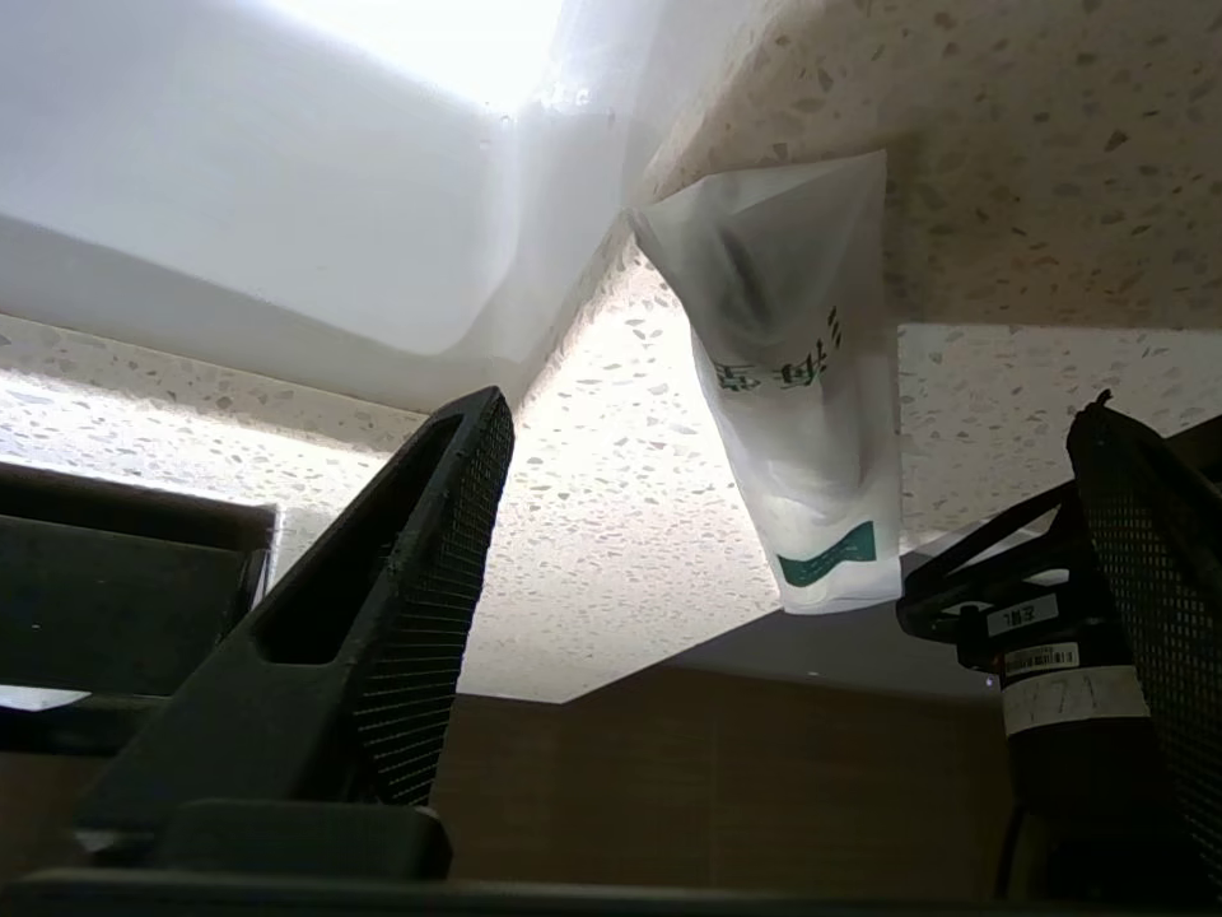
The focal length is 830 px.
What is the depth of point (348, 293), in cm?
21.8
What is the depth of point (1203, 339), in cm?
15.4
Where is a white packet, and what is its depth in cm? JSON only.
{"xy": [760, 243], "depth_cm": 11.1}
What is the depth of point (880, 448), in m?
0.179
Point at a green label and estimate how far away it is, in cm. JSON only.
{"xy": [857, 545], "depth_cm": 22.4}
